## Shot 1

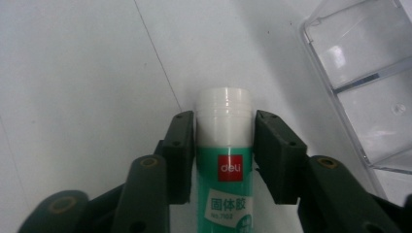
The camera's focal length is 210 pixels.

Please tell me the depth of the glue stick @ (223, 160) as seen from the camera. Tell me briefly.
Looks like 0.075 m.
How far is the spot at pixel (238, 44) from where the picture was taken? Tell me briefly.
That's 0.115 m.
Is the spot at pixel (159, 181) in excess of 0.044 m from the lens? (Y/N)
Y.
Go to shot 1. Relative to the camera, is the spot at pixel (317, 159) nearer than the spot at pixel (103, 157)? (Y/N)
Y.
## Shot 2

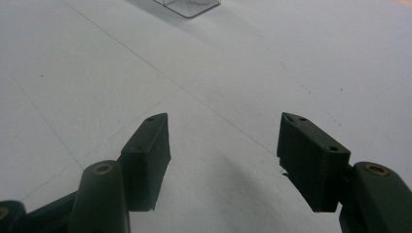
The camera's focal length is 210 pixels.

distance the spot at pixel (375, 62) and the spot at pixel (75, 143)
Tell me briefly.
Roughly 0.269 m in a straight line.
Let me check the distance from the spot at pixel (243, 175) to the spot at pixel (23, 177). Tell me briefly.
They're about 0.135 m apart.
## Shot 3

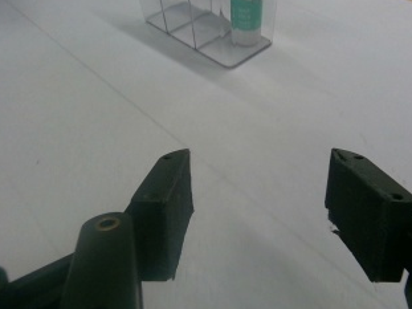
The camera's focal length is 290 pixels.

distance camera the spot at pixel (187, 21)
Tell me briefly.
Estimated at 0.271 m.
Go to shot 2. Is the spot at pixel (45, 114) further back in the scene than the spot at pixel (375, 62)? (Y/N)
N.
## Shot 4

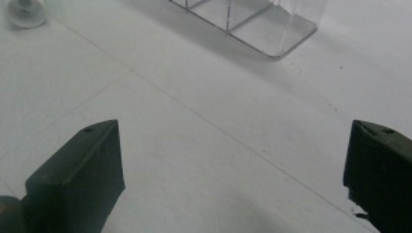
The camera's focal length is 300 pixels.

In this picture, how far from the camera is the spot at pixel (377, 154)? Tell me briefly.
Close to 0.083 m.
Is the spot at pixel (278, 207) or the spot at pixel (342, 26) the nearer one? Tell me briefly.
The spot at pixel (278, 207) is the nearer one.
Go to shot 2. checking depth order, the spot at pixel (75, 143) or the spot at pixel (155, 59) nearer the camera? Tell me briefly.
The spot at pixel (75, 143), I think.
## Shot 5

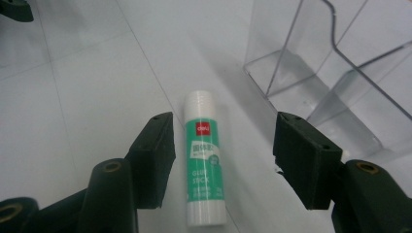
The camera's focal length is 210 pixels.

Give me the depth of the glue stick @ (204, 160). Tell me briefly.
Its depth is about 0.137 m.
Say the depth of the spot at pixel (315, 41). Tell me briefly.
Its depth is about 0.109 m.
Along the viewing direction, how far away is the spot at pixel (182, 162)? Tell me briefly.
The spot at pixel (182, 162) sits about 0.164 m away.
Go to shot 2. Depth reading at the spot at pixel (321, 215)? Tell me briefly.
Looks like 0.120 m.
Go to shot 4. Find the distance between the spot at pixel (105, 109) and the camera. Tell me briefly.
0.172 m from the camera.
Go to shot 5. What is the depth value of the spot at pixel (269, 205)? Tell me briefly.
I'd say 0.146 m.
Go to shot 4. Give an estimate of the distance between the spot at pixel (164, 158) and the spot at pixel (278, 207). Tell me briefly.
~0.060 m
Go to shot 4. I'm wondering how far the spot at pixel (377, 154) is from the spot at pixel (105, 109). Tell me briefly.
They're about 0.138 m apart.
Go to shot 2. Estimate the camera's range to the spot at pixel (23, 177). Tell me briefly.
I'd say 0.127 m.
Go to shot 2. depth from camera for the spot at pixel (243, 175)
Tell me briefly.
It's about 0.133 m away.
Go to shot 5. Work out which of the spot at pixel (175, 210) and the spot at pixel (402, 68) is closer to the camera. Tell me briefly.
The closer one is the spot at pixel (175, 210).
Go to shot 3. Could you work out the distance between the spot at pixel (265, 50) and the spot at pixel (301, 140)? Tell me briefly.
Looks like 0.106 m.
